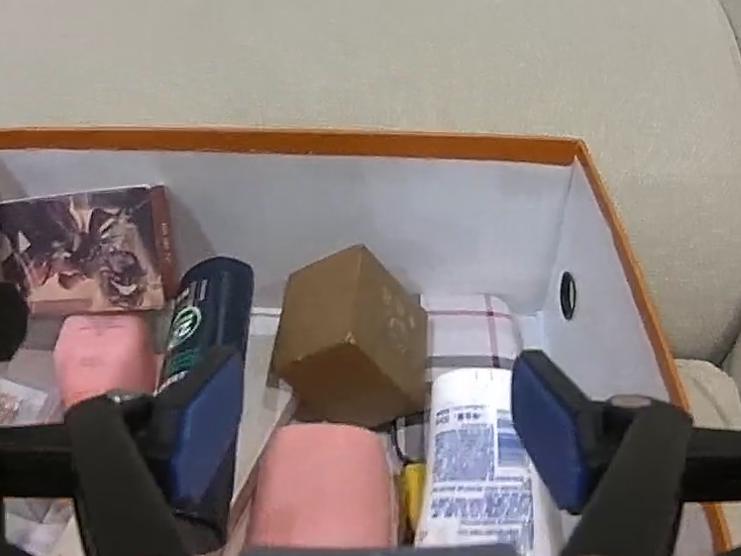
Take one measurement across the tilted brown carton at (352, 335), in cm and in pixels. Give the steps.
Real size ≈ 6.7 cm
Edge pixels: (278, 327), (428, 344)
Apparent size = √((428 − 278)² + (344 − 327)²) = 151 px
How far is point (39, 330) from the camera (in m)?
0.329
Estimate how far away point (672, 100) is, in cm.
41.7
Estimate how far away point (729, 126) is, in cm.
41.2
